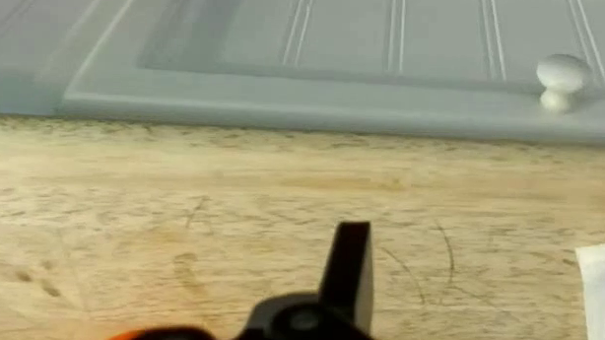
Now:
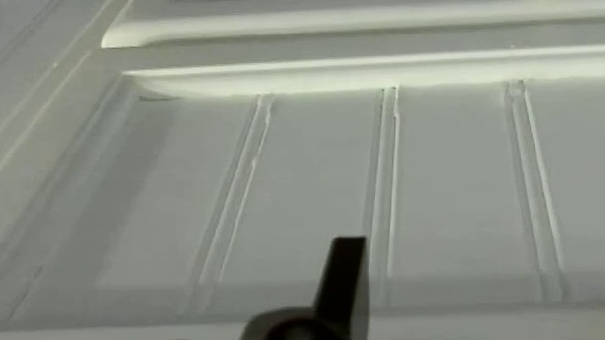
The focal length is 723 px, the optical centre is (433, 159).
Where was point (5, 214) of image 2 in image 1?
[152, 14]
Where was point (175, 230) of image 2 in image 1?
[263, 37]
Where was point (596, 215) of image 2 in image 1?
[528, 56]
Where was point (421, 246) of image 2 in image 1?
[420, 60]
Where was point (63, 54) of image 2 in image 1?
out of view
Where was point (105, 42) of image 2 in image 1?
out of view
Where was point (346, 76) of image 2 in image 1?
out of view
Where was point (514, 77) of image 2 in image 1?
out of view
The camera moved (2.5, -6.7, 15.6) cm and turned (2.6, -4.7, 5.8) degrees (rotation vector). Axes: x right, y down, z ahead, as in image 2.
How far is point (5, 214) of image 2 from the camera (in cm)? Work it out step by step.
Same point in image 1: (152, 14)
Lens distortion: small
With the camera's turn undone = (152, 14) rotated by (-2.6, 4.7, -5.8) degrees = (209, 76)
Shift in x = 209 - 5 = 204 px
Pixels from centre = 209 - 433 = -224 px
Depth = (focal length × move right - pixels from centre × move ahead) / shift = (723 × 2.5 - (-224) × 15.6) / 204 = (1807.5 - (-3494.4)) / 204 = 5301.9 / 204 = 26.0 cm
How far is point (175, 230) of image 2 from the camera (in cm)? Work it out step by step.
Same point in image 1: (263, 37)
Lens distortion: small
With the camera's turn undone = (263, 37) rotated by (-2.6, 4.7, -5.8) degrees = (316, 87)
Shift in y = 87 - 230 = -143 px
Pixels from centre = 87 - 159 = -72 px
Depth = (focal length × move down - pixels from centre × move ahead) / shift = (723 × (-6.7) - (-72) × 15.6) / (-143) = (-4844.1 - (-1123.2)) / (-143) = -3720.9 / (-143) = 26.0 cm
